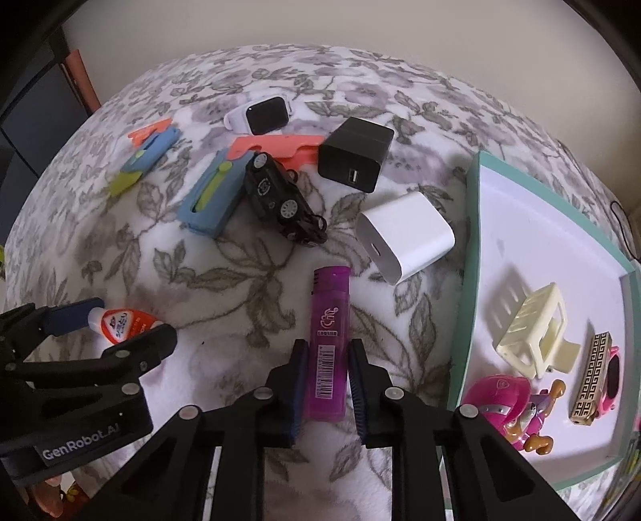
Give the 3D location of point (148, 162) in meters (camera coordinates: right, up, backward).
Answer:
(-0.169, 0.114, -0.170)

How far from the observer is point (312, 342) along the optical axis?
0.120 m

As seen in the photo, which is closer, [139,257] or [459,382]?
[459,382]

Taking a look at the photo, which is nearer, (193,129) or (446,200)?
(446,200)

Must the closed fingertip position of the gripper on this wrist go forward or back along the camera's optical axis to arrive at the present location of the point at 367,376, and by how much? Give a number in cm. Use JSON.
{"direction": "back", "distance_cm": 4.3}

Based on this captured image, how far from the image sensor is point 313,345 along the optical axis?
11.9cm

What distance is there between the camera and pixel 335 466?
4.06 inches

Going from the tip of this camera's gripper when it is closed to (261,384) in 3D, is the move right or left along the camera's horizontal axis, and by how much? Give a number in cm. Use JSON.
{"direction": "left", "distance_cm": 3.5}

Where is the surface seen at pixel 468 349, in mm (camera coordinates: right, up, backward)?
(66, -31, -96)

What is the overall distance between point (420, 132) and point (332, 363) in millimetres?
197

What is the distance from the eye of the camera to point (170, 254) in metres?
0.146

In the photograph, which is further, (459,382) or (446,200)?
(446,200)

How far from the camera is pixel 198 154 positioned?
0.181 m

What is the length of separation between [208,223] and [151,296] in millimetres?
64

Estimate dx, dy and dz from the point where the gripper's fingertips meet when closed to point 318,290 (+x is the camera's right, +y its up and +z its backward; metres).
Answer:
(-0.005, 0.032, -0.002)

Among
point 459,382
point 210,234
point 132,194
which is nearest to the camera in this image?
point 459,382

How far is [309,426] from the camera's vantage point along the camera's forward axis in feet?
0.365

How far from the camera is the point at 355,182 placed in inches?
6.18

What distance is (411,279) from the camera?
139 millimetres

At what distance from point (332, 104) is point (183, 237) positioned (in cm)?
18.5

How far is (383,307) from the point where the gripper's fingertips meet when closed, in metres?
0.039

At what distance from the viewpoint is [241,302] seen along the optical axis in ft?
0.442

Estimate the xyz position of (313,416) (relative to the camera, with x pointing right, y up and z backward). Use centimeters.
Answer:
(-0.6, -6.6, -10.9)

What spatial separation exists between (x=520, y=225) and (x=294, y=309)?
0.616 ft

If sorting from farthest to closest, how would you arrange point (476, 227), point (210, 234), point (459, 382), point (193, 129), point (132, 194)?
point (193, 129)
point (132, 194)
point (210, 234)
point (476, 227)
point (459, 382)

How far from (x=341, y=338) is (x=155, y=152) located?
0.237 m

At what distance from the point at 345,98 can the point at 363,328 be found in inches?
9.02
